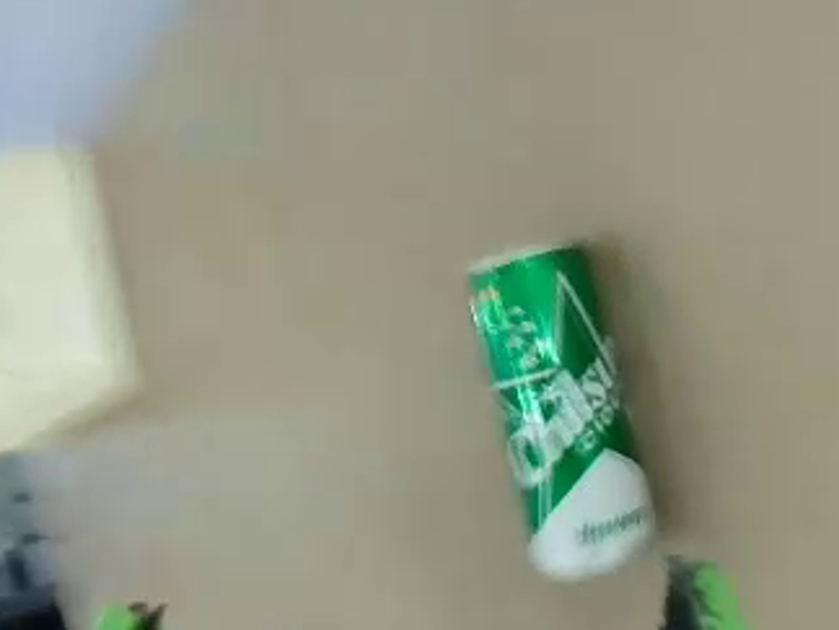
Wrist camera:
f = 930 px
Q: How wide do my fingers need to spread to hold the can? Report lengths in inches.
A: 2.0 inches
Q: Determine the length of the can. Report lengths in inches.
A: 5.4 inches
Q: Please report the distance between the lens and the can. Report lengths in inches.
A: 15.0 inches
